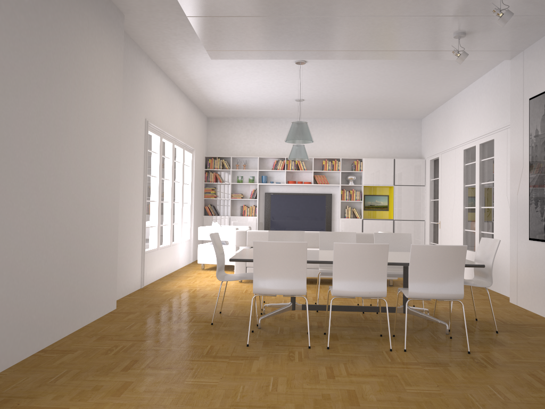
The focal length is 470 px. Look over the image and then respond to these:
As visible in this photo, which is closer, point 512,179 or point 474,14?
point 474,14

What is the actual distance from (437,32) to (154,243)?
5.25 metres

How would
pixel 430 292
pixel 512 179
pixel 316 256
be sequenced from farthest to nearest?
pixel 512 179
pixel 316 256
pixel 430 292

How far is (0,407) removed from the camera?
9.20 feet

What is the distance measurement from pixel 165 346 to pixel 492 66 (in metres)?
6.42

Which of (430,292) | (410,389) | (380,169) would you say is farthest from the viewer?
(380,169)

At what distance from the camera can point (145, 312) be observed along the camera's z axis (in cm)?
540

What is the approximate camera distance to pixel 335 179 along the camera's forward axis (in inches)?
461

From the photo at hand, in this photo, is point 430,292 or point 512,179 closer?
point 430,292

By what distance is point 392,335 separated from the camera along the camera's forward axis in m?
4.59

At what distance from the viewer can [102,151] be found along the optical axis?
16.8 ft

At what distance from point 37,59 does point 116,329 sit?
256 cm

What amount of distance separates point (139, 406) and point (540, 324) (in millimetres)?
4407

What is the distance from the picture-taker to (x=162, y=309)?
5.58 m

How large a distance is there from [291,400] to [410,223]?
29.2ft

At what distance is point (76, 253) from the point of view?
178 inches

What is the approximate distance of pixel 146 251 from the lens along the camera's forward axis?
7251mm

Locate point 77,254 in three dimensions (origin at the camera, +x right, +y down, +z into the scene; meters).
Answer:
(-1.88, 0.58, 4.56)

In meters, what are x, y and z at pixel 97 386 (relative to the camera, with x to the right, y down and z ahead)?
(-1.17, 1.28, 3.14)

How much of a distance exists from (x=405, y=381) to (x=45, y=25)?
3964mm

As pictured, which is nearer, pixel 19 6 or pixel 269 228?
pixel 19 6

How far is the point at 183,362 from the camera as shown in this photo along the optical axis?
12.0ft

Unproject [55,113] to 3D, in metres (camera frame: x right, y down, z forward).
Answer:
(-1.88, -0.70, 4.08)
